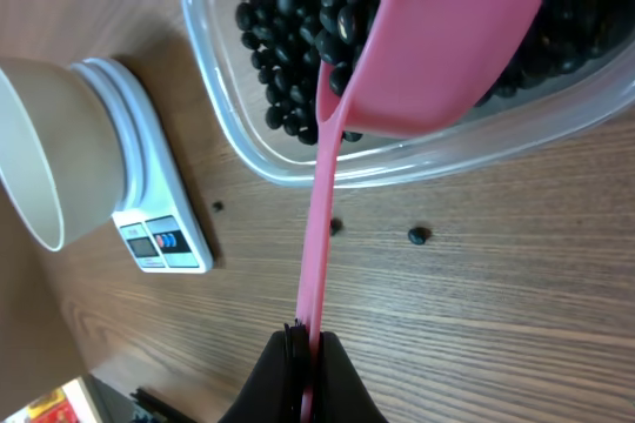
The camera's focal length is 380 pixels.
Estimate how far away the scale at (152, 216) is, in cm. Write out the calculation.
Real size ≈ 21.3 cm
Edges: (92, 58), (175, 271)
Size in pixels = √((175 − 92)² + (271 − 58)²) = 229 px
Distance = focal length × real size / size in pixels = 380 × 21.3 / 229 = 35.3 cm
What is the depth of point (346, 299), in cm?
26.4
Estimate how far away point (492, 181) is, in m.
0.17
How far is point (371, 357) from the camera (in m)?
0.27
